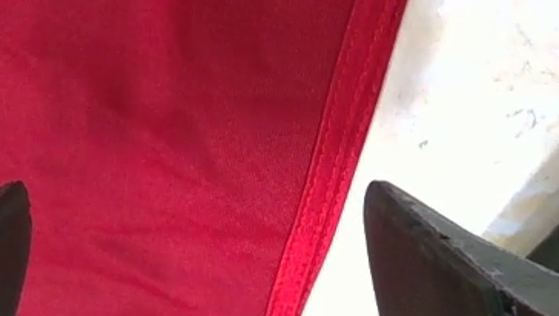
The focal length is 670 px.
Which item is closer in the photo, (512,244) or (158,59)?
(158,59)

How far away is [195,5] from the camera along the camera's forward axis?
14.0 centimetres

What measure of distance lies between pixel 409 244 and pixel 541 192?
7.2 cm

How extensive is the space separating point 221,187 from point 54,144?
0.145 ft

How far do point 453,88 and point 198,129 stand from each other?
0.198ft

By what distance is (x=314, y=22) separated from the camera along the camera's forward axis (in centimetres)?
14.3

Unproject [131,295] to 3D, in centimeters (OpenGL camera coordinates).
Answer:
(-4.5, -4.1, -20.2)

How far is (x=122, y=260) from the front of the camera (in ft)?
0.63

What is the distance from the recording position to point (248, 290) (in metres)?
0.20

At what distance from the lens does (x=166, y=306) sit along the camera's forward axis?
0.20 metres

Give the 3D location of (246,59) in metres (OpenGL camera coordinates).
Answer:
(-0.008, 0.022, -0.149)

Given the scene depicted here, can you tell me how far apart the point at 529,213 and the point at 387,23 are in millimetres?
70

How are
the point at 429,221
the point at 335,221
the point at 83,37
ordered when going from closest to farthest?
the point at 429,221 → the point at 83,37 → the point at 335,221

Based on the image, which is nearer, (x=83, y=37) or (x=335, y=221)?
(x=83, y=37)

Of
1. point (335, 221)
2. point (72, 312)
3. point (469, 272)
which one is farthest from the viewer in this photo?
point (72, 312)

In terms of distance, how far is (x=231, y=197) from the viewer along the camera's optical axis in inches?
6.95

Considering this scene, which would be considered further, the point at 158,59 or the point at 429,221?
the point at 158,59

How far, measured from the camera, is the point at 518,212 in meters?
0.18

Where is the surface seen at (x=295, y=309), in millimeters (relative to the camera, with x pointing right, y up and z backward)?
(4, -45, -204)

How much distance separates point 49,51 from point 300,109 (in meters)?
0.06

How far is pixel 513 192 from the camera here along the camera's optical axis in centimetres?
17.6

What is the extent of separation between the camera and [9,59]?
147mm

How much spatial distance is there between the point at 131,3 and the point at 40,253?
0.09 metres
